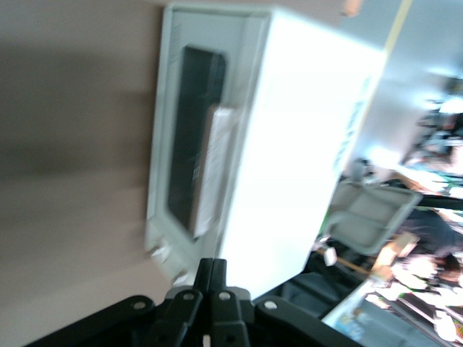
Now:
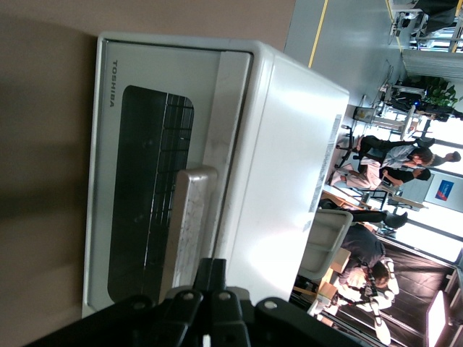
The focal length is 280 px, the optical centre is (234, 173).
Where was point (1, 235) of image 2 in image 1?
[96, 156]
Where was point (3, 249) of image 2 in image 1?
[97, 167]
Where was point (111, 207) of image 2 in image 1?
[169, 144]
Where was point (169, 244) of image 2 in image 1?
[200, 161]
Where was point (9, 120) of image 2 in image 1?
[103, 72]
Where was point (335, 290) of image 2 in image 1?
[390, 273]
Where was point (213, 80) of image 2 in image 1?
[240, 39]
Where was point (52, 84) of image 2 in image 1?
[131, 45]
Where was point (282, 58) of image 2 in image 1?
[294, 20]
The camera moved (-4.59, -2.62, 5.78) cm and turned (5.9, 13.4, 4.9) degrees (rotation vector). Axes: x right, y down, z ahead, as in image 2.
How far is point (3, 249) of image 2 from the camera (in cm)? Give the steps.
Match in image 1: (97, 167)
Lens distortion: small
Corrected for the turn = (97, 167) rotated by (-5.9, -13.4, -4.9) degrees = (4, 214)
Parallax in y = 214 - 249 = -35 px
Pixels from centre = 214 - 173 = 41 px
Depth = (focal length * move down - pixels from centre * move ahead) / parallax = (280 * (-2.62) - 41 * 5.78) / (-35) = (-733.6 - 236.98) / (-35) = -970.58 / (-35) = 27.7 cm
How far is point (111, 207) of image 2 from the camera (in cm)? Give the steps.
Match in image 1: (169, 144)
Lens distortion: small
Corrected for the turn = (169, 144) rotated by (-5.9, -13.4, -4.9) degrees = (94, 181)
Parallax in y = 181 - 207 = -26 px
Pixels from centre = 181 - 173 = 8 px
Depth = (focal length * move down - pixels from centre * move ahead) / parallax = (280 * (-2.62) - 8 * 5.78) / (-26) = (-733.6 - 46.24) / (-26) = -779.84 / (-26) = 30.0 cm
